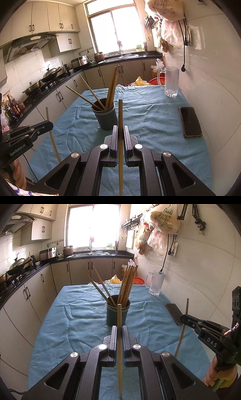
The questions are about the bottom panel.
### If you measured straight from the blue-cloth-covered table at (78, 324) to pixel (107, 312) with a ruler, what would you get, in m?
0.131 metres

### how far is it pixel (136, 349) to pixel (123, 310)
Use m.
0.225 metres

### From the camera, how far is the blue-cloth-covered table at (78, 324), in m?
0.334 metres

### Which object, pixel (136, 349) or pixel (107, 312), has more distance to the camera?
Pixel (107, 312)

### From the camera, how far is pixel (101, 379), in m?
0.188 metres

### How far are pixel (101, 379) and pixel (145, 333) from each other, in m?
0.232 metres

